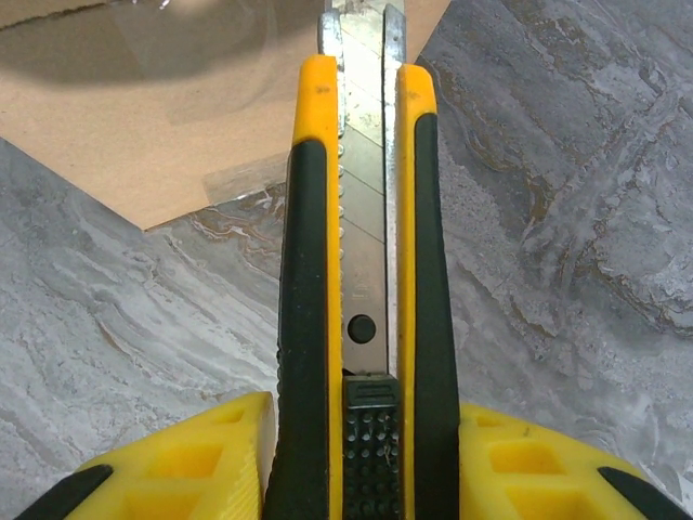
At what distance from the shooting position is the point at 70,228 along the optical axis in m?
0.22

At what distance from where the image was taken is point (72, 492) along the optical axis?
59 millimetres

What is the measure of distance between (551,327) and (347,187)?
0.775 ft

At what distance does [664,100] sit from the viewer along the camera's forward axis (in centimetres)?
32.0

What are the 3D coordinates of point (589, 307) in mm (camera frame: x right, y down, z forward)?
(161, 31, 280)

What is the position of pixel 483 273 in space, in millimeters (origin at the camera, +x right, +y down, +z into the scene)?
(86, 8, 268)

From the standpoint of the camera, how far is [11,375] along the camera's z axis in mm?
207

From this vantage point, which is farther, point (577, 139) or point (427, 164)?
point (577, 139)

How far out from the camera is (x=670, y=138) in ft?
1.04

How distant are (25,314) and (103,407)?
0.06 metres

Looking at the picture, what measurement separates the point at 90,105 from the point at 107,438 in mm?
171

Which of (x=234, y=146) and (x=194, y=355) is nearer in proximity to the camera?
(x=234, y=146)

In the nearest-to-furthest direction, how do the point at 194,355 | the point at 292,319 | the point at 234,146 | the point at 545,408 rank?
the point at 292,319 < the point at 234,146 < the point at 194,355 < the point at 545,408

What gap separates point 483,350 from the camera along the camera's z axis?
260 millimetres

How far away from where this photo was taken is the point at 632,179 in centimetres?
30.3

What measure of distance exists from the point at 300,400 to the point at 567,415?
25.4cm

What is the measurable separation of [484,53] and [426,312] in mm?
276

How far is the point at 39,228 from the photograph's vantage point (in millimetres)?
219

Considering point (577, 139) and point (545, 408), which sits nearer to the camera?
point (545, 408)

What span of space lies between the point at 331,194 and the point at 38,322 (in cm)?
20.9

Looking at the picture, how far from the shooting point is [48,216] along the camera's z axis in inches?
8.69

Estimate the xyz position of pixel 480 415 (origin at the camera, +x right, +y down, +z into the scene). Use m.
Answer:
(0.025, 0.030, 0.080)

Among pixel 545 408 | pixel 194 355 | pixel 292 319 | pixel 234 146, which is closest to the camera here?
pixel 292 319
